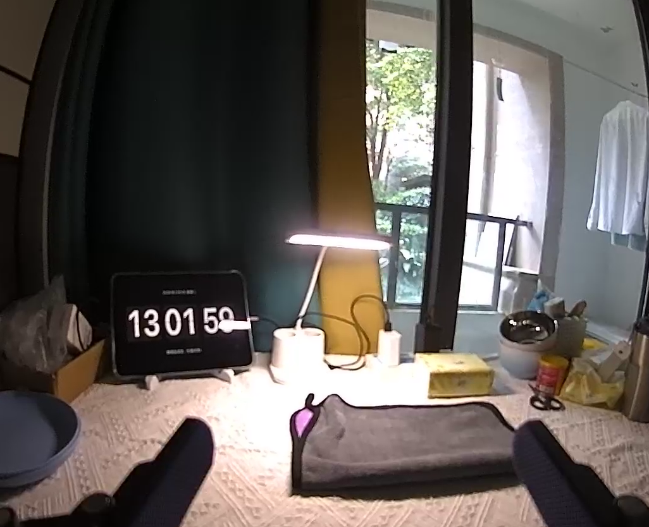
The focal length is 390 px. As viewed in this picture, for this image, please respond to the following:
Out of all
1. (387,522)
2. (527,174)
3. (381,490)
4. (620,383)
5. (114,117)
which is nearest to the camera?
(387,522)

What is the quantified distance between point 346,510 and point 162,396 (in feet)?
1.136

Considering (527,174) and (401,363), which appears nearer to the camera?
(401,363)

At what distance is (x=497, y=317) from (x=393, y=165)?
4.106 ft

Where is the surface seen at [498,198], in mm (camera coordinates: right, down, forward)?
(1344, -543, 2801)

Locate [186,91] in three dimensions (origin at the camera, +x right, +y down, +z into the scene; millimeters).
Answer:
(-258, -323, 637)

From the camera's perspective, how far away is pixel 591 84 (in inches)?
84.10

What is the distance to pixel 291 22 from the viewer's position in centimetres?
60.1

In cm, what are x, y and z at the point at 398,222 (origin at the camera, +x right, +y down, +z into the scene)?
(48.5, -27.5, 251.6)

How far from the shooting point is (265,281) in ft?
2.358

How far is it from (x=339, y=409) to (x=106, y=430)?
325mm

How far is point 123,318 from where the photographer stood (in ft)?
1.916

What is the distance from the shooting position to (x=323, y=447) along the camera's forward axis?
41.9 centimetres

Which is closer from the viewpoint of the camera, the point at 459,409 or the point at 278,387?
the point at 459,409

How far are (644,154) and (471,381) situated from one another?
6.129 feet

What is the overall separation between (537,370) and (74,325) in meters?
0.805

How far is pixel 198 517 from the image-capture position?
11.53 inches

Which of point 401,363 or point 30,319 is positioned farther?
point 401,363

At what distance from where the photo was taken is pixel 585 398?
522 mm

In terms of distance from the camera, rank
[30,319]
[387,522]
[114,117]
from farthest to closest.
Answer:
[114,117] → [30,319] → [387,522]

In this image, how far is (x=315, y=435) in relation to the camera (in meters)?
0.445

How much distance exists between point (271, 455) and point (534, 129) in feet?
9.155

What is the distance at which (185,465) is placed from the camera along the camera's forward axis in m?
0.085
